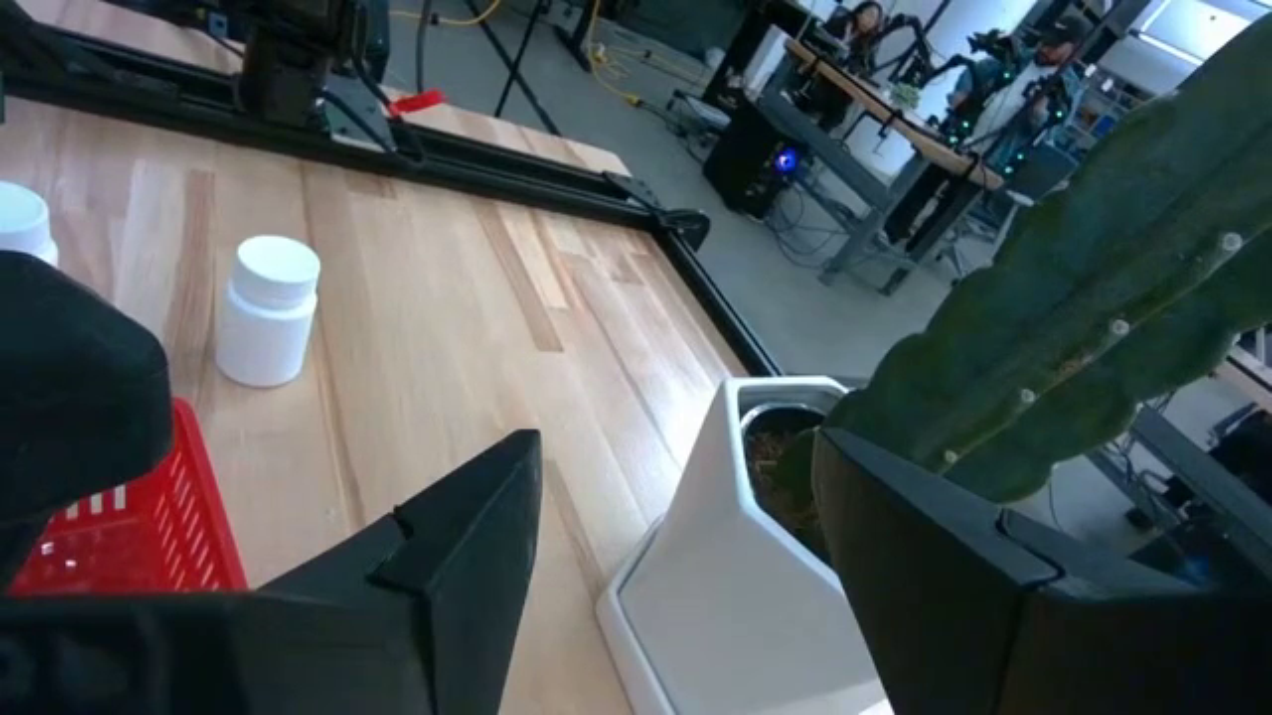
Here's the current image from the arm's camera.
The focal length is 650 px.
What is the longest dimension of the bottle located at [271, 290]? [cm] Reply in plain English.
At its longest, the bottle located at [271, 290] measures roughly 7.8 cm.

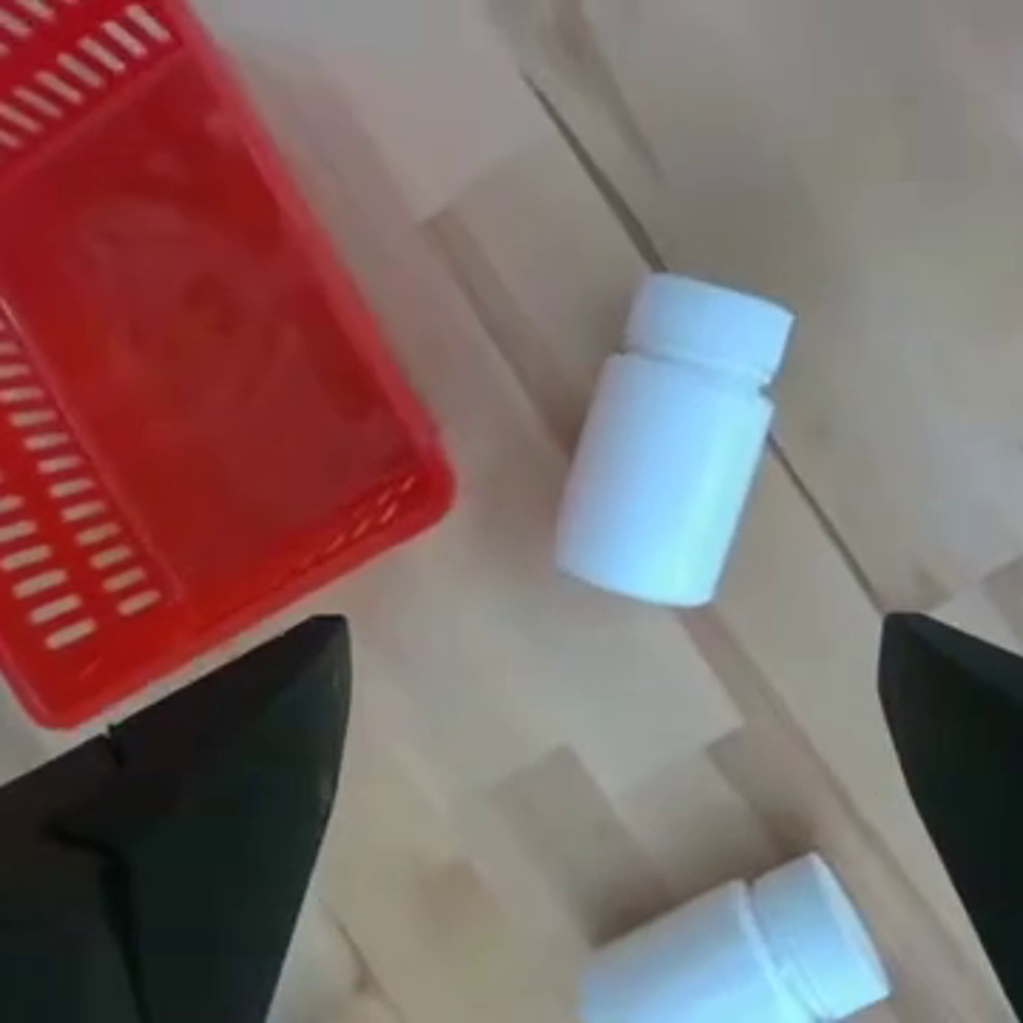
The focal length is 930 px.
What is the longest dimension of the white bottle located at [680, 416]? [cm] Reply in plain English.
At its longest, the white bottle located at [680, 416] measures roughly 6.8 cm.

